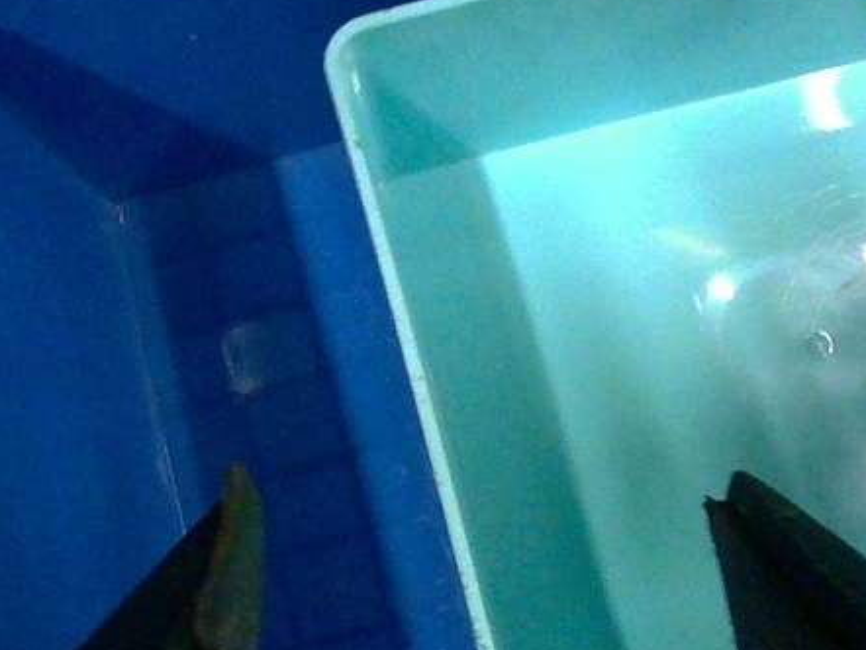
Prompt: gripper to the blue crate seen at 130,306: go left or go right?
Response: Left

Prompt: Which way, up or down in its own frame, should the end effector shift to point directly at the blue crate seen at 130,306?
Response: Down

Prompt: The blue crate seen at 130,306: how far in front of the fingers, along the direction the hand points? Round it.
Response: 19 centimeters

